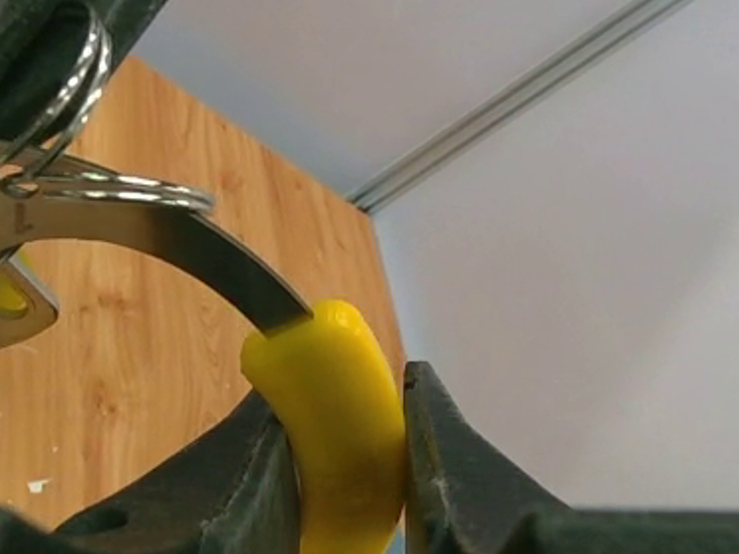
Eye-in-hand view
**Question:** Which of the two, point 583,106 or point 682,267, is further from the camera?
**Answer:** point 583,106

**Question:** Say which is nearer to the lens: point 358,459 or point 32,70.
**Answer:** point 32,70

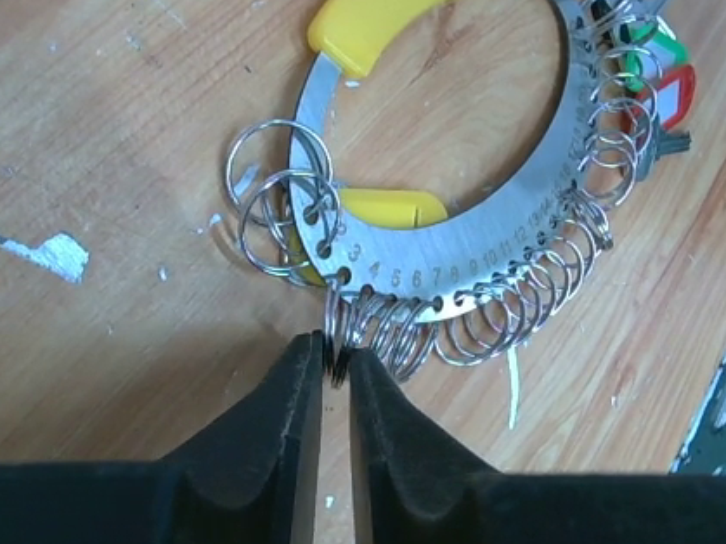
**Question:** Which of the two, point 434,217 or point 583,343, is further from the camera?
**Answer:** point 583,343

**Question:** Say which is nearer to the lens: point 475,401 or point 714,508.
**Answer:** point 714,508

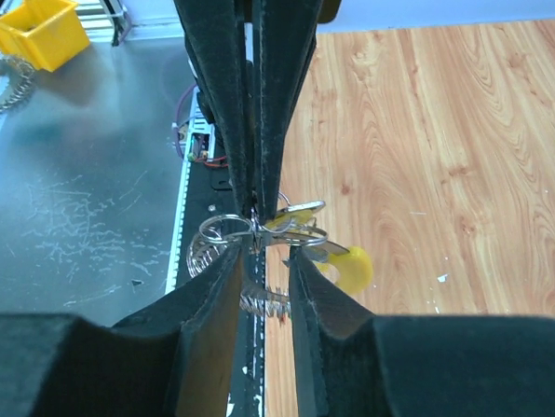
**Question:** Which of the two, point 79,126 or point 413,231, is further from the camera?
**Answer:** point 79,126

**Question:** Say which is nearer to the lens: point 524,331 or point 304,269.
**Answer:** point 524,331

